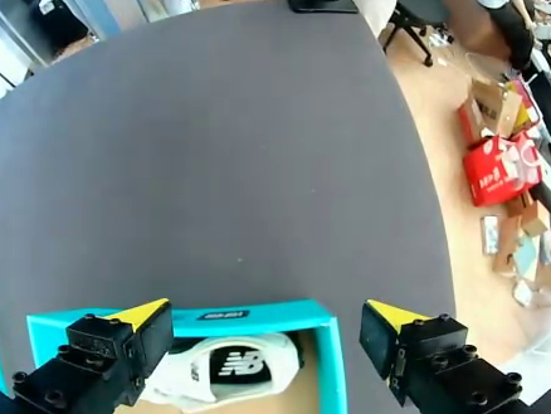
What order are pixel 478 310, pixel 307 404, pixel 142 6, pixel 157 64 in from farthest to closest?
pixel 478 310, pixel 142 6, pixel 157 64, pixel 307 404

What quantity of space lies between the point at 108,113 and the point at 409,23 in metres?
1.660

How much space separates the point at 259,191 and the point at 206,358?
9.32 inches

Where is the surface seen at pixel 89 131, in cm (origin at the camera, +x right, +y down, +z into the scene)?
(-36.6, -14.9, 41.9)

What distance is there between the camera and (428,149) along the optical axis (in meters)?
1.238

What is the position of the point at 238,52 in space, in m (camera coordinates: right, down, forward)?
(-0.071, -0.302, 0.453)

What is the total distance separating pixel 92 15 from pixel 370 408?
1306 mm

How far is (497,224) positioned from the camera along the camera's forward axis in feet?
3.626

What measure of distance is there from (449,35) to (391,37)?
0.680 meters

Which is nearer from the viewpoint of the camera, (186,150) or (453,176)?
(186,150)

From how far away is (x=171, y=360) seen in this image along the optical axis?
9.37 inches

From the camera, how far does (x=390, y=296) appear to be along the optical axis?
348 millimetres

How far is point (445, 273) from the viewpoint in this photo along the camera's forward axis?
0.354 metres

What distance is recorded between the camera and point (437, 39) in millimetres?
1423

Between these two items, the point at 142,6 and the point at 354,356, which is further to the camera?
the point at 142,6

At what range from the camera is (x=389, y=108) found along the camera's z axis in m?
0.421

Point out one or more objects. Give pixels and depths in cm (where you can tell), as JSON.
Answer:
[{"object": "box", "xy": [327, 400]}, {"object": "shoe", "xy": [227, 368], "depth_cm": 27.7}]

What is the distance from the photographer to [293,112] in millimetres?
417
